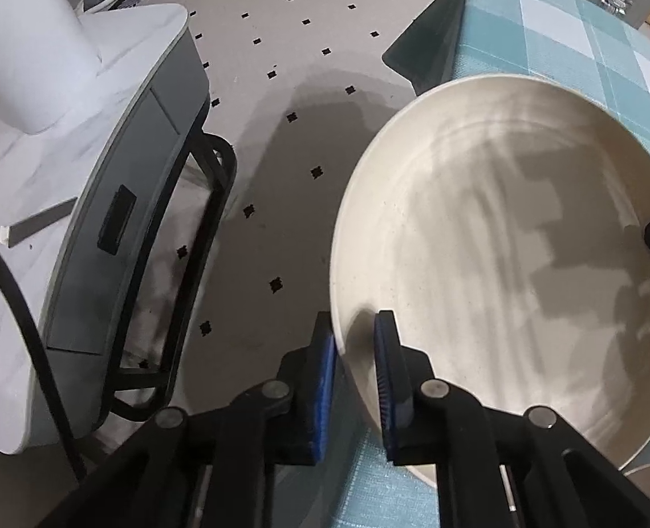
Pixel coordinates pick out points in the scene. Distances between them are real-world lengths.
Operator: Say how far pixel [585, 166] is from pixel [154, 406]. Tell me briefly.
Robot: Straight line: 26.4 in.
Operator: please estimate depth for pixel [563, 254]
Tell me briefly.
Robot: Roughly 5.5 in.
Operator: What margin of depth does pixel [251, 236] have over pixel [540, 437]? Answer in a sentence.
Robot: Pixel [251, 236] sits 22.3 in further back.
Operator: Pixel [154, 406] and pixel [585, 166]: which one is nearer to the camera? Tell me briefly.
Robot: Pixel [585, 166], it seems.
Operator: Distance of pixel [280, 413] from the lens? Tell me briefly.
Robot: Somewhere near 3.0 in.
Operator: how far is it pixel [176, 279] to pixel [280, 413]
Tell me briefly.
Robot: Straight line: 23.4 in.
